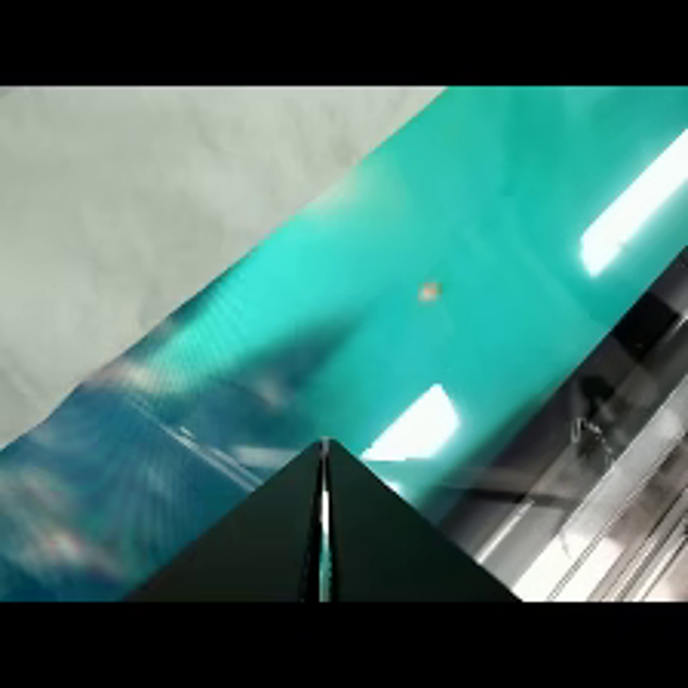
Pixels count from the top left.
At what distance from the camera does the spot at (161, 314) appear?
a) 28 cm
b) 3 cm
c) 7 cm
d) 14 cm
a
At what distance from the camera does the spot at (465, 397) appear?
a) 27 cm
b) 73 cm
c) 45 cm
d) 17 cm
c
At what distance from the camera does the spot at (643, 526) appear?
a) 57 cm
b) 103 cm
a
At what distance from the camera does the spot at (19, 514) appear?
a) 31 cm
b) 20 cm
a
